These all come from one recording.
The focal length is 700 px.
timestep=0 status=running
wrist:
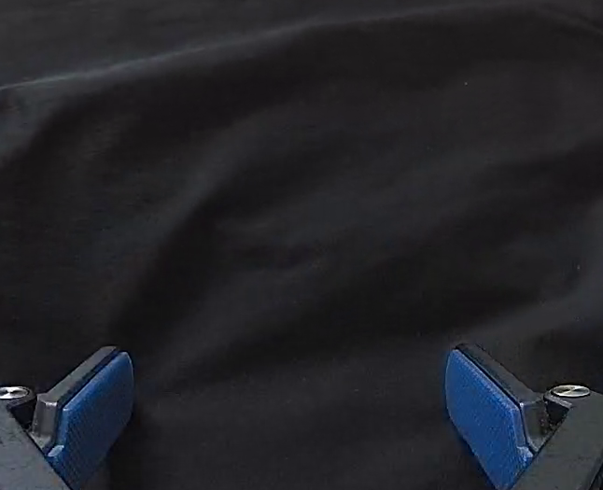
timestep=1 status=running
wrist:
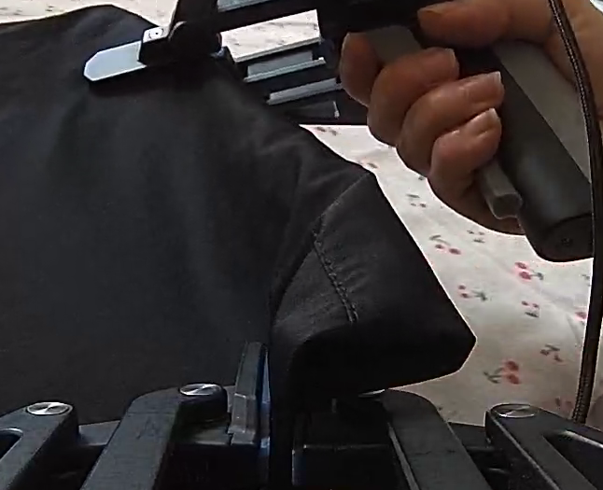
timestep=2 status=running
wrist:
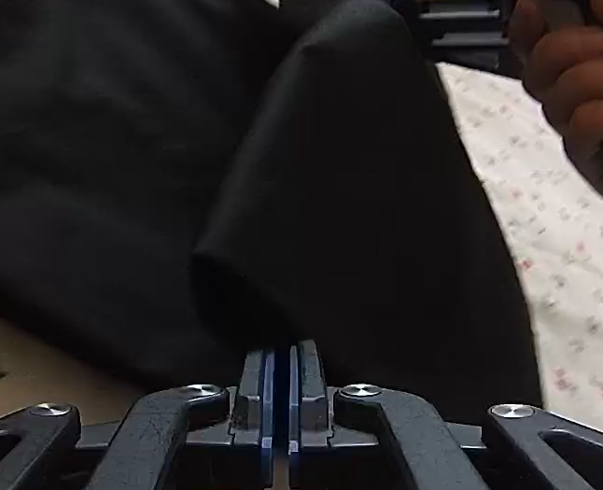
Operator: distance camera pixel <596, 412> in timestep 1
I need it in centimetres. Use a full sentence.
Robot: Pixel <596, 412> in timestep 1 sits 26.3 centimetres from the camera.
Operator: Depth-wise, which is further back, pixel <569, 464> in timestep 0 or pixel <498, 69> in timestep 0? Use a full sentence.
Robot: Comparing how far pixel <569, 464> in timestep 0 and pixel <498, 69> in timestep 0 are from the camera, the farther is pixel <498, 69> in timestep 0.
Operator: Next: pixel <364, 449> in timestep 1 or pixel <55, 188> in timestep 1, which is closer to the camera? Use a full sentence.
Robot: For pixel <364, 449> in timestep 1 versus pixel <55, 188> in timestep 1, closer to the camera is pixel <364, 449> in timestep 1.
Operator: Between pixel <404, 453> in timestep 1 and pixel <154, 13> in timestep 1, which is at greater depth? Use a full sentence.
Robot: When pixel <404, 453> in timestep 1 and pixel <154, 13> in timestep 1 are compared by camera distance, the farther is pixel <154, 13> in timestep 1.
